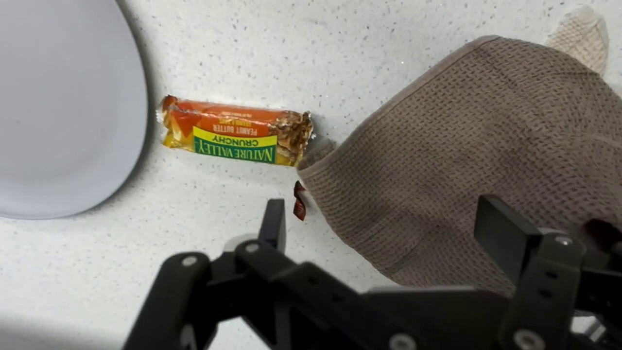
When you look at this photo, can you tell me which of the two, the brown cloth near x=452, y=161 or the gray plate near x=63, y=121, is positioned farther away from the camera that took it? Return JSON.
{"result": "gray plate"}
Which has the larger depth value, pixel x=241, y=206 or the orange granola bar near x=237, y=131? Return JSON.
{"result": "pixel x=241, y=206"}
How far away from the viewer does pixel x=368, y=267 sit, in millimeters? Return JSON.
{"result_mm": 362}
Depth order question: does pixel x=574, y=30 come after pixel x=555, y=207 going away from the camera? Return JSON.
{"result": true}
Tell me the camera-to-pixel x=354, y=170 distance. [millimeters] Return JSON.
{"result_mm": 272}
